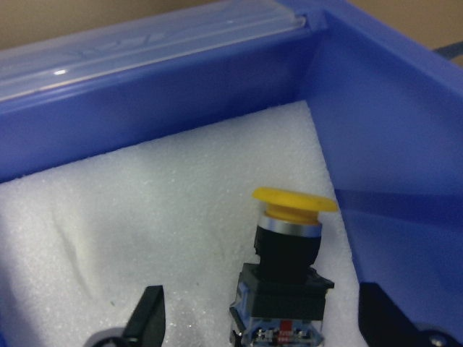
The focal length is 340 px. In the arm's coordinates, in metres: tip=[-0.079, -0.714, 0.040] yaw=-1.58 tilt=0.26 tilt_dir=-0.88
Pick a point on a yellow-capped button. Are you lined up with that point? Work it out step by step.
Yellow-capped button: pixel (296, 207)
Where the gripper would land: (259, 295)
Offset right in the image ≈ 0.010 m
Offset up in the image ≈ 0.043 m
Image right, in the arm's axes = (cos(yaw), sin(yaw)) = (cos(-1.58), sin(-1.58)) = (-0.009, -1.000)
Image up, in the arm's axes = (-sin(yaw), cos(yaw)) = (1.000, -0.009)
Move = offset right × image right + offset up × image up = 0.010 × (-0.009, -1.000) + 0.043 × (1.000, -0.009) = (0.043, -0.010) m
Goal = tip + move = (-0.079, -0.714) + (0.043, -0.010) = (-0.036, -0.724) m
Distance to move = √(0.043² + (-0.010)²) = 0.044 m
Lined up (within 0.02 m)? 0.044 ≥ 0.02, so no
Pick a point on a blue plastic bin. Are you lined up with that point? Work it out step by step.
Blue plastic bin: pixel (90, 93)
Where the gripper would land: (259, 295)
Offset right in the image ≈ -0.070 m
Offset up in the image ≈ 0.087 m
Image right, in the arm's axes = (cos(yaw), sin(yaw)) = (cos(-1.58), sin(-1.58)) = (-0.009, -1.000)
Image up, in the arm's axes = (-sin(yaw), cos(yaw)) = (1.000, -0.009)
Move = offset right × image right + offset up × image up = -0.070 × (-0.009, -1.000) + 0.087 × (1.000, -0.009) = (0.088, 0.069) m
Goal = tip + move = (-0.079, -0.714) + (0.088, 0.069) = (0.009, -0.645) m
Distance to move = √(0.088² + 0.069²) = 0.112 m
Lined up (within 0.02 m)? 0.112 ≥ 0.02, so no
